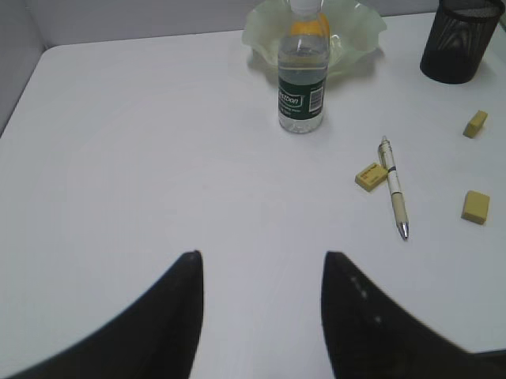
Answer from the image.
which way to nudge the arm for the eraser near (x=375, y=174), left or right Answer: right
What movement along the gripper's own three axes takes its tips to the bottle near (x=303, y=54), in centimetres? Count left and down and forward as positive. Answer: -5.1, -4.3, 35.0
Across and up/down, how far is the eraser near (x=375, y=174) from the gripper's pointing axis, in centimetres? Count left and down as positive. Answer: -13.4, 8.4
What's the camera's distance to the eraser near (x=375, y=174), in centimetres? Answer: 44.2
